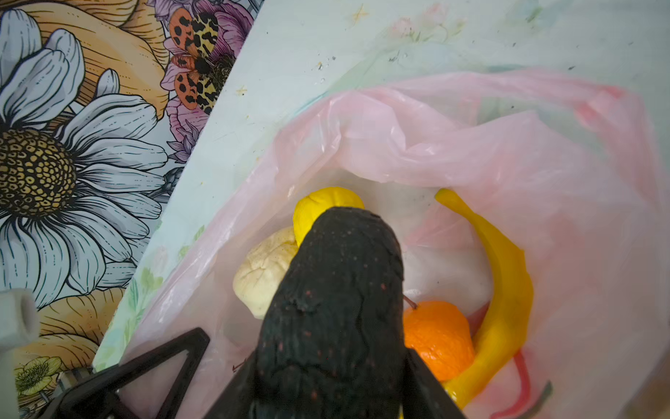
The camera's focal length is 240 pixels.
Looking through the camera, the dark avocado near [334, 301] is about 7.4 cm away.
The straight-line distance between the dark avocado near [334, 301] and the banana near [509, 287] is 14.2 cm.
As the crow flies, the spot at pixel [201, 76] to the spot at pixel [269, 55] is 15.3 cm.
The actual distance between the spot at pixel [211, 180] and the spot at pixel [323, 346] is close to 35.0 cm.
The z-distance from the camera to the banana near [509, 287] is 15.7 cm.
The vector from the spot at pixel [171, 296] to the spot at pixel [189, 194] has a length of 24.3 cm.
